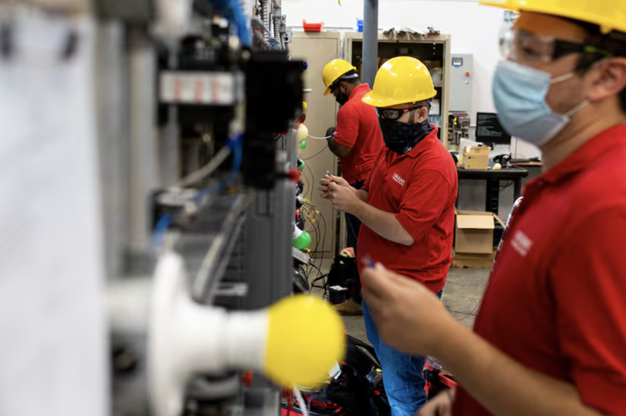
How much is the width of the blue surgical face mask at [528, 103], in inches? about 5.8 in
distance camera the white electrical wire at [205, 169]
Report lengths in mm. about 997 mm
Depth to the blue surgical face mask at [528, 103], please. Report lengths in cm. about 128.5 cm
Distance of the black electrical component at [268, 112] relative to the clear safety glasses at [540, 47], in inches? about 19.8 in
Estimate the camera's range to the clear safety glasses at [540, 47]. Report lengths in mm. about 1265 mm
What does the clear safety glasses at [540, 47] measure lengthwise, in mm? about 179 mm
